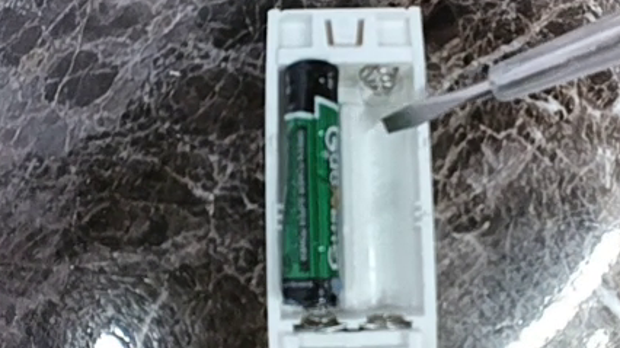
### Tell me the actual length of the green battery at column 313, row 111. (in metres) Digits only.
0.042

